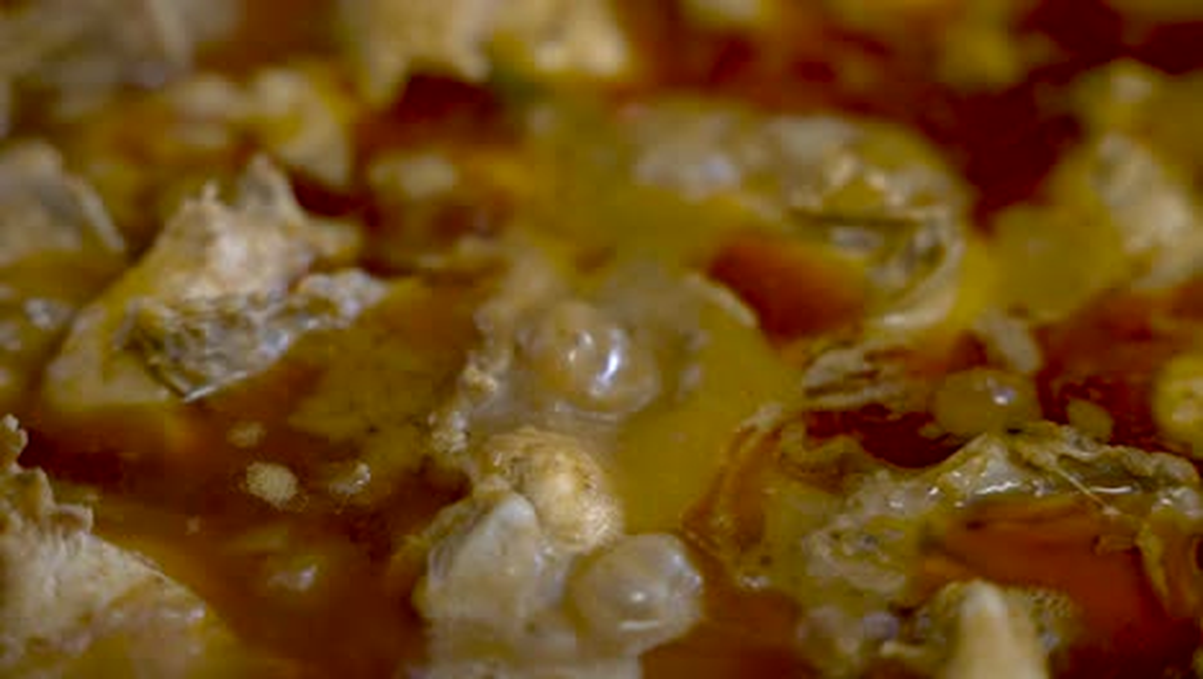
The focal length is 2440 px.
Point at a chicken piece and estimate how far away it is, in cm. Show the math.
Location: (821, 196)
Endpoints: (633, 111), (965, 261)
Apparent size = √((965 − 633)² + (261 − 111)²) = 364 px
Real size ≈ 5.0 cm
Distance from the camera = focal length × real size ÷ apparent size = 2440 × 5.0 ÷ 364 = 33.5 cm
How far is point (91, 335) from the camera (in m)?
0.306
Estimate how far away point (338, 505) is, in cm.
29.2
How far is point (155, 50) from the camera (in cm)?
34.9
